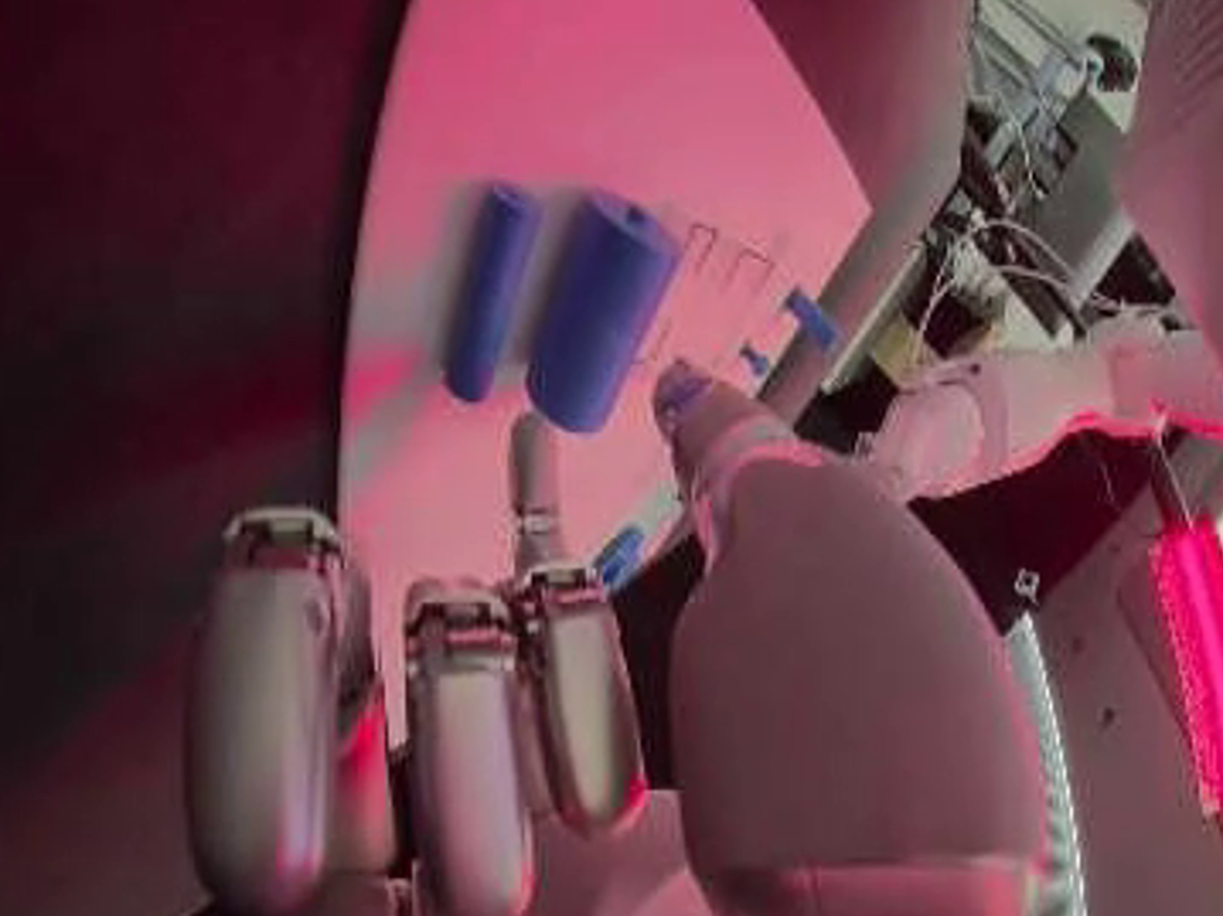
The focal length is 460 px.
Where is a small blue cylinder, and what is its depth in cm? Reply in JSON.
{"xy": [621, 260], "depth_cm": 11.8}
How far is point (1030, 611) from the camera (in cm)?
244.4
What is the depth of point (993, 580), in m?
2.480
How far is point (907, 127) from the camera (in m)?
0.273
